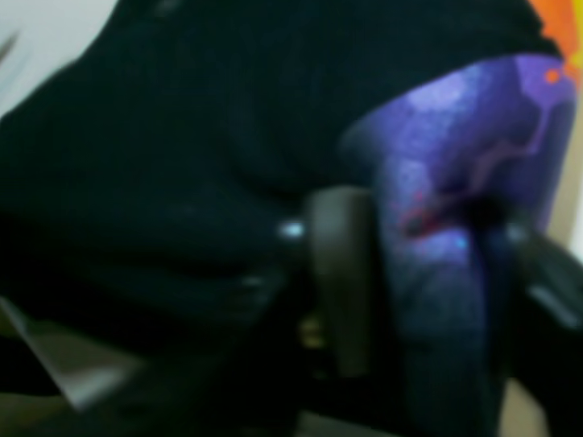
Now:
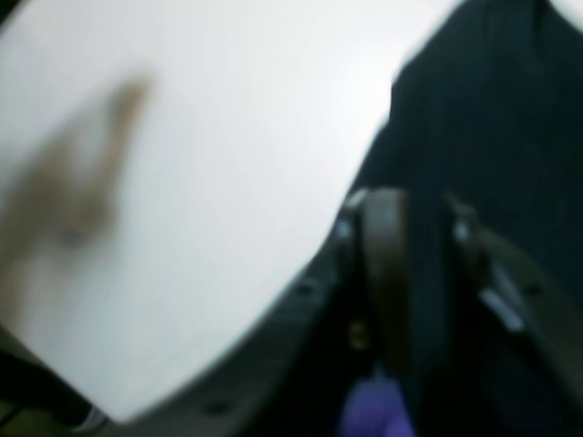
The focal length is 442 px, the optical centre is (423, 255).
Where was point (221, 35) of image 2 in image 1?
out of view
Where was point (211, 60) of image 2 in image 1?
out of view
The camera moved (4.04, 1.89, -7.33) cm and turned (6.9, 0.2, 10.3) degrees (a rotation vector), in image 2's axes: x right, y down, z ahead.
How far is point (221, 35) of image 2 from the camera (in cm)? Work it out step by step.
In image 1: out of view, so can't triangulate
Depth by eye ≈ 33.5 cm
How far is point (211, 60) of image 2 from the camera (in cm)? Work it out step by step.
In image 1: out of view, so can't triangulate
Depth by eye ≈ 32.8 cm
